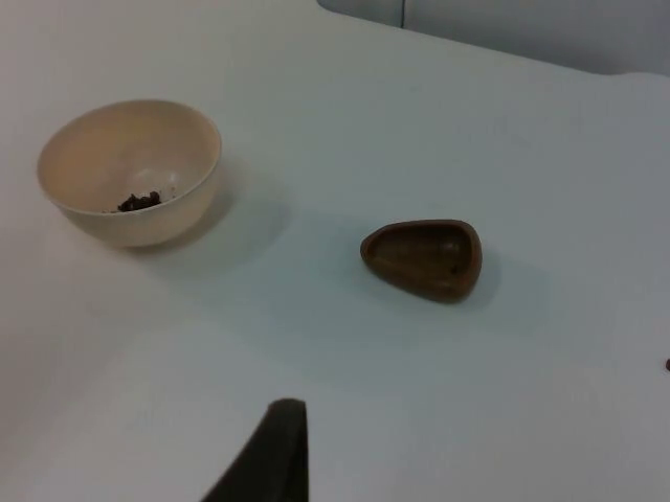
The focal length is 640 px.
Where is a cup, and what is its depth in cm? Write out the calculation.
Pixel: (423, 257)
Edge pixels: (363, 261), (482, 261)
Size in pixels = 482 − 363 = 119 px
True size ≈ 9.1 cm
Distance from the camera = focal length × true size / size in pixels = 640 × 9.1 / 119 = 48.9 cm
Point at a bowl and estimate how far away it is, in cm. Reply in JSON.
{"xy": [130, 169], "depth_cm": 57.8}
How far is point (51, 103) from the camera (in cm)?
67.6
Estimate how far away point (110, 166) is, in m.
0.57
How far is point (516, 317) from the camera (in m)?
0.48
